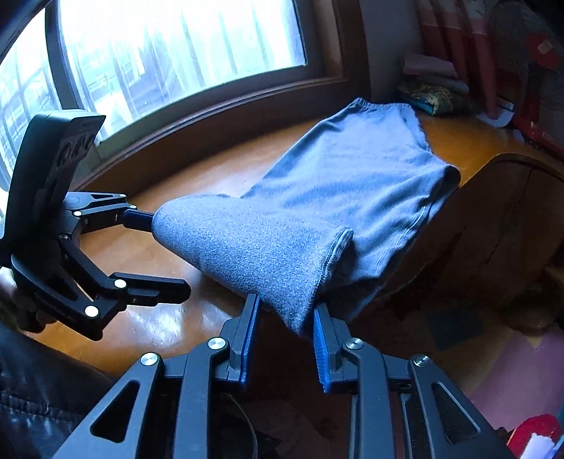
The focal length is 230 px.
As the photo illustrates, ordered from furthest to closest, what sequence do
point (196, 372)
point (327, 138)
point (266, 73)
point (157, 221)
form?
point (266, 73), point (327, 138), point (157, 221), point (196, 372)

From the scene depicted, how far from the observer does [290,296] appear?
11.4cm

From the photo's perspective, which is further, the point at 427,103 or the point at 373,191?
the point at 427,103

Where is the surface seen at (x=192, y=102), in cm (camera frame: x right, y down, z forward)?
(-21.2, -30.5, 44.9)

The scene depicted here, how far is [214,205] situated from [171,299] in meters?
0.09

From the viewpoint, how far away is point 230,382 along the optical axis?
0.06 metres

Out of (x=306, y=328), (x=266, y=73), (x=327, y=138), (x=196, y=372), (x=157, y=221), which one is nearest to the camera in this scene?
(x=196, y=372)

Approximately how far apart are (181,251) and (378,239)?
0.17m

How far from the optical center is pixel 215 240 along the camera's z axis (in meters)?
0.15

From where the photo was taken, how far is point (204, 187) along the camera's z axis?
0.35 metres

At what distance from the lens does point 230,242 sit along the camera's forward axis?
146mm

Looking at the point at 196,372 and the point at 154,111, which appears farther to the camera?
the point at 154,111

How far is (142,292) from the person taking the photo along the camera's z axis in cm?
11.7

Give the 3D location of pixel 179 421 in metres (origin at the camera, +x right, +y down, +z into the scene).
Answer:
(-0.027, 0.050, 0.039)

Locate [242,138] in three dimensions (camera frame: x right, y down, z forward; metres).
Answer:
(-0.083, -0.194, 0.449)

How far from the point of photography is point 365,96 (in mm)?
543

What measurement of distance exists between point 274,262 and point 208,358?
70 mm

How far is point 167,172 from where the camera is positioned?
41.5 centimetres

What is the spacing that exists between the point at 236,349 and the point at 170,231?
0.435ft

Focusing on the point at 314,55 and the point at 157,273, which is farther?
the point at 314,55

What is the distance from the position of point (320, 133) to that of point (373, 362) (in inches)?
14.43

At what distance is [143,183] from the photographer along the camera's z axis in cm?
39.8

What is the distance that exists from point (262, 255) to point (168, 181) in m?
0.36
